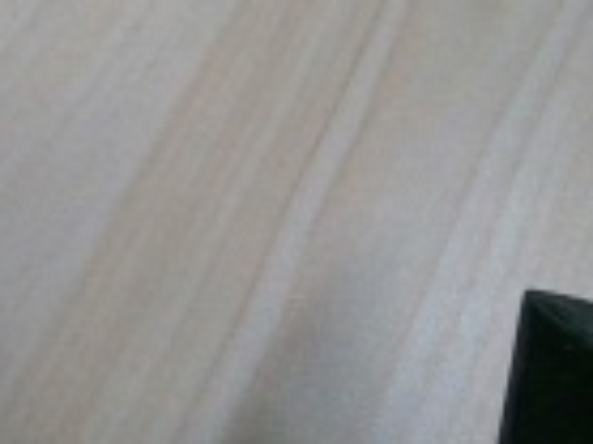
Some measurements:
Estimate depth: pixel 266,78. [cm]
~15.1 cm
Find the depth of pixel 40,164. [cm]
~13.2 cm
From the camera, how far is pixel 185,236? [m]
~0.136 m
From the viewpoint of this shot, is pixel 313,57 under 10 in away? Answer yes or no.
Yes
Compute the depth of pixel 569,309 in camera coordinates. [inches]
~3.8 in
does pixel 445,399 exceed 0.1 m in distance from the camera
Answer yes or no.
Yes
